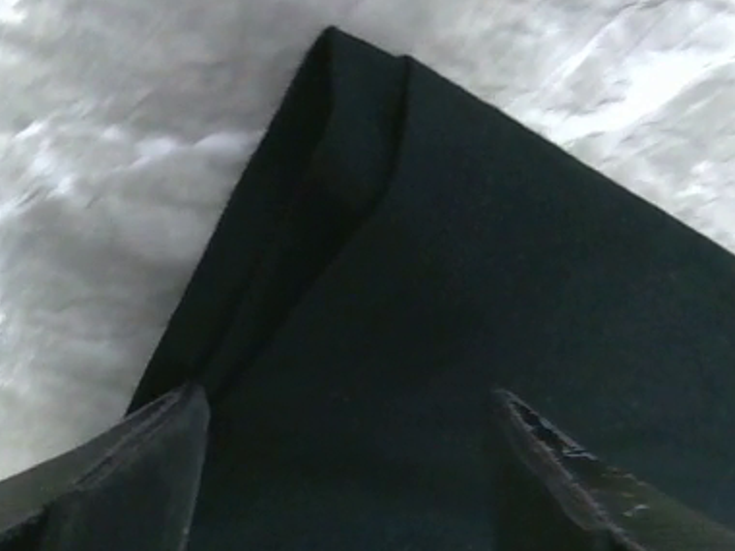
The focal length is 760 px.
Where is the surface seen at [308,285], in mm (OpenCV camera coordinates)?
(-12, 2, 150)

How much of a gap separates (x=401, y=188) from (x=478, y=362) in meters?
0.046

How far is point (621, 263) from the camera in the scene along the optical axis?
17.1cm

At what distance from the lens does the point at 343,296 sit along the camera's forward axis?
0.153 m

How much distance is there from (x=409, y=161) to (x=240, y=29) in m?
0.039

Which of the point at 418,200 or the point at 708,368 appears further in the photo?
the point at 708,368

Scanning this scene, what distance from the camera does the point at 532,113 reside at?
0.154m

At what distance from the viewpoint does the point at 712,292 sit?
0.598ft

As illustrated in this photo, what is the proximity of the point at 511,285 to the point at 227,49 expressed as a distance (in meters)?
0.076

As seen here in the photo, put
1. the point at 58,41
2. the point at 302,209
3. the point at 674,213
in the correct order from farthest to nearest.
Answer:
the point at 674,213 > the point at 302,209 > the point at 58,41

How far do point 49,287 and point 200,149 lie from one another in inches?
1.45

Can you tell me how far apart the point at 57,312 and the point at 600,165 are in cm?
11.3

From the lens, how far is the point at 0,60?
0.123 metres

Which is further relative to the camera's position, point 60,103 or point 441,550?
point 441,550

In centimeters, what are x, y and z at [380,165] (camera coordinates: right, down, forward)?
(0.2, -2.1, 14.6)

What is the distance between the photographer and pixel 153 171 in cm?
13.6

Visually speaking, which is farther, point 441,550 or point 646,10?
point 441,550

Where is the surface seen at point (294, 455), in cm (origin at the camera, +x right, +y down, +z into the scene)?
(-1.6, 3.9, 16.2)

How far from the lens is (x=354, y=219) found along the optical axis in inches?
5.84

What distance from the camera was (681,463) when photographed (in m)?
0.198

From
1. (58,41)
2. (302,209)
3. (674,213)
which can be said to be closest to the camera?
(58,41)

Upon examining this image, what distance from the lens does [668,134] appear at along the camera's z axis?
16.5 cm
